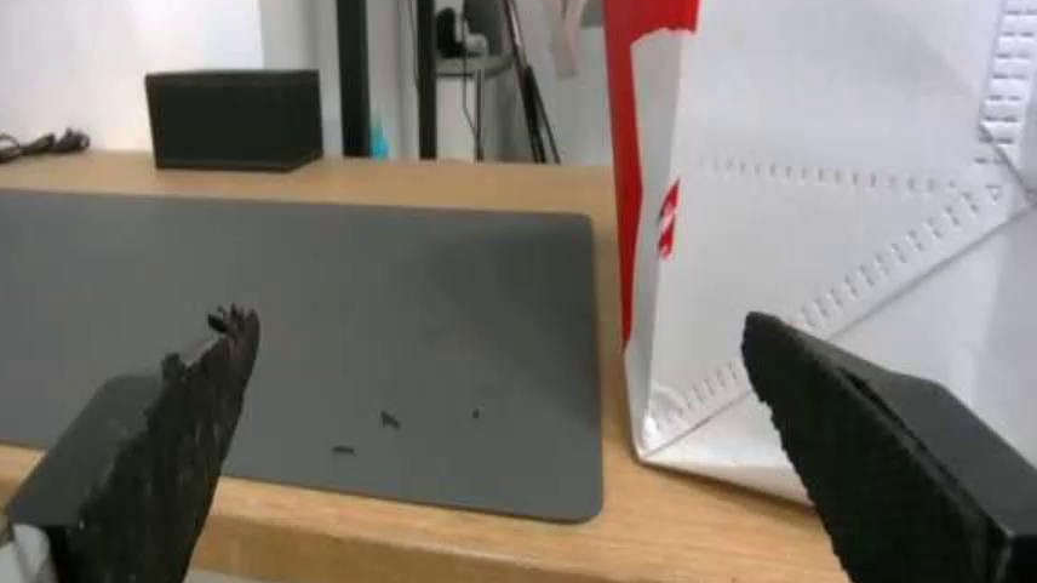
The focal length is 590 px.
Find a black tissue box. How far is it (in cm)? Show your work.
Location: (219, 120)
Endpoints: (150, 120), (320, 120)
Apparent span = 320 - 150 = 170 px
True span: about 22.6 cm
Distance = focal length * true span / apparent span = 590 * 22.6 / 170 = 78.4 cm
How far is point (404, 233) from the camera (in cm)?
56.1
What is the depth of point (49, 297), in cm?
43.9
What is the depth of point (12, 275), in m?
0.48
